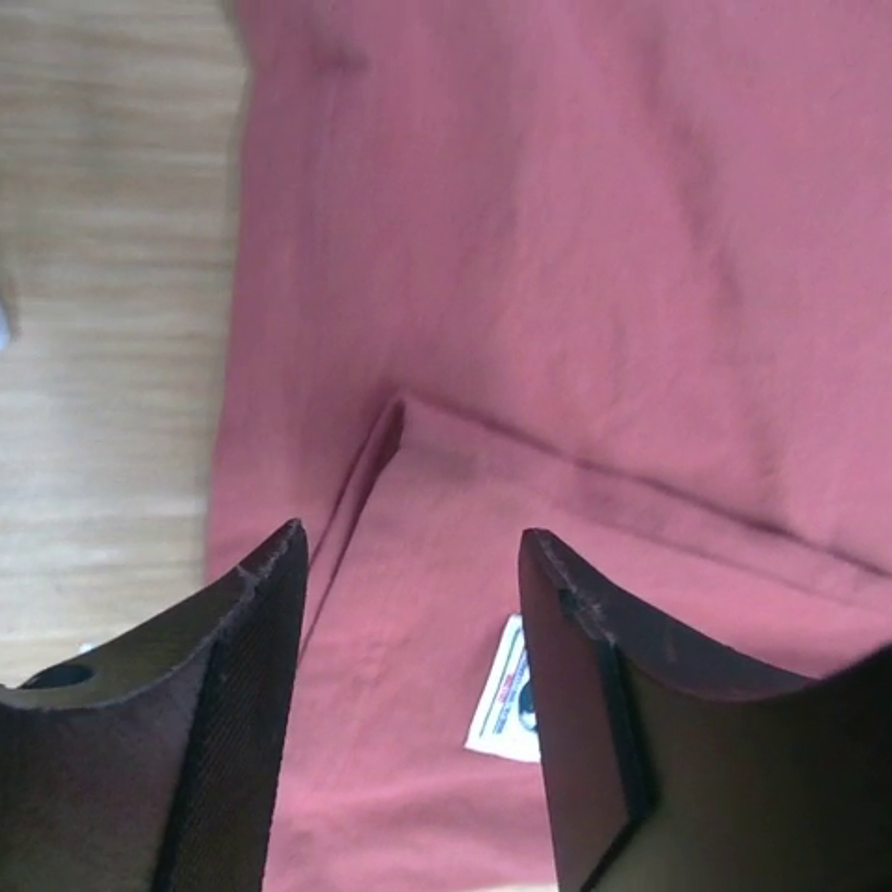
to reach the red cloth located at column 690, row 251 do the jaws go right? Reply YES or NO.
Answer: YES.
How far ahead, along the approach direction, is the red cloth from the gripper fingers in cm? Use a full sentence.
Answer: Depth-wise, along the approach, the red cloth lies in front of the fingers by 7.5 centimeters.
left or right to line up w/ the white label? Use a full sentence.
Answer: Relative to my fingers, the white label is on my right.
